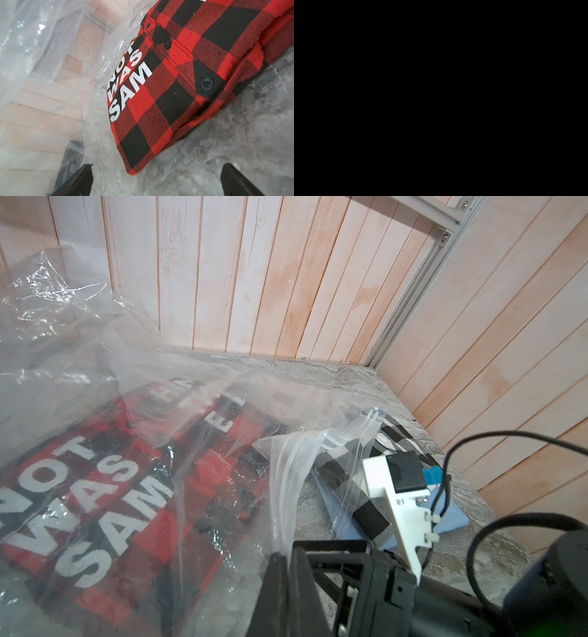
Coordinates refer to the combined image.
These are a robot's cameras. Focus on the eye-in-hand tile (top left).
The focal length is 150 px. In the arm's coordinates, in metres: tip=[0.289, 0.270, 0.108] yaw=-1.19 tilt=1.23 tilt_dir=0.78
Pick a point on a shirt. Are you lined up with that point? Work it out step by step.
Shirt: at (195, 61)
Spot straight below the gripper: (227, 181)
Gap right in the image ≈ 0.019 m (measured parallel to the ground, though from here the point appears left of the landing spot)
Gap up in the image ≈ 0.099 m
Image right, in the arm's axes = (cos(yaw), sin(yaw)) = (cos(-1.19), sin(-1.19)) = (0.372, -0.928)
Image up, in the arm's axes = (-sin(yaw), cos(yaw)) = (0.928, 0.372)
Move = gap right × image right + gap up × image up = 0.019 × (0.372, -0.928) + 0.099 × (0.928, 0.372) = (0.099, 0.019) m
Goal = tip + move = (0.289, 0.270) + (0.099, 0.019) = (0.388, 0.289) m
Distance to move = √(0.099² + 0.019²) = 0.101 m
Lined up (within 0.02 m)? 0.101 ≥ 0.02, so no
